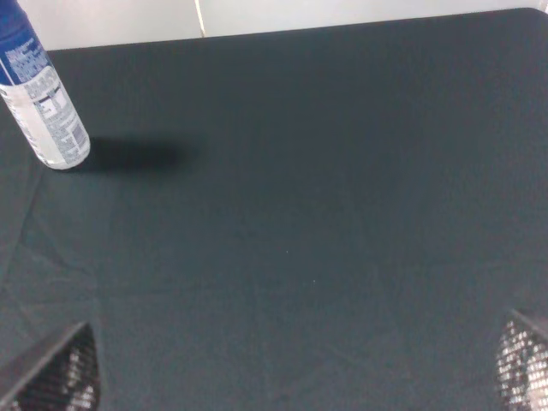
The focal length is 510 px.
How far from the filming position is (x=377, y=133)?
511mm

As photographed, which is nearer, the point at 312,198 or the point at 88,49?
the point at 312,198

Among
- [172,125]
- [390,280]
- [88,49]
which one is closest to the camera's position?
[390,280]

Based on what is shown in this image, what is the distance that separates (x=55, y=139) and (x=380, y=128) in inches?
12.16

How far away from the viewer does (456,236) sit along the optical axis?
421 millimetres

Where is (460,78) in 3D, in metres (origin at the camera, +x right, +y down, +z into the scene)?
(0.203, -0.141, 0.558)

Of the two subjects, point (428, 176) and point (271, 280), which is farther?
point (428, 176)

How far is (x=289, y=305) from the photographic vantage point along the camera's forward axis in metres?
0.391

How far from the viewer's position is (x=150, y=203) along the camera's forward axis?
472mm

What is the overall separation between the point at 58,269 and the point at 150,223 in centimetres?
8.3

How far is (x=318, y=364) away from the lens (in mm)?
359

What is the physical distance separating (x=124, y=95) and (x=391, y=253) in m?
0.353

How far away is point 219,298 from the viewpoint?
0.400 metres

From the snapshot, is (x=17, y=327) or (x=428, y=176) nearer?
(x=17, y=327)

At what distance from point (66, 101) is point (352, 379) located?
0.339 meters

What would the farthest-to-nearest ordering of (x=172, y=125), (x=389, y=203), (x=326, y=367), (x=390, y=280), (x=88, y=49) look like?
(x=88, y=49), (x=172, y=125), (x=389, y=203), (x=390, y=280), (x=326, y=367)

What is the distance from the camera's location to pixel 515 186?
0.451 m

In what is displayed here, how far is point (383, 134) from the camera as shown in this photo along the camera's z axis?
0.509 meters

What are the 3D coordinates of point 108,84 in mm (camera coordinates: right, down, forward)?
(-189, -145, 603)

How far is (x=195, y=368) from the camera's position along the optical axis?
1.196ft

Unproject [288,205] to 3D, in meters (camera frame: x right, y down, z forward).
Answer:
(0.015, -0.004, 0.457)

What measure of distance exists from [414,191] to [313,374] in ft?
0.626

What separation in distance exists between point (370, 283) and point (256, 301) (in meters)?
0.089
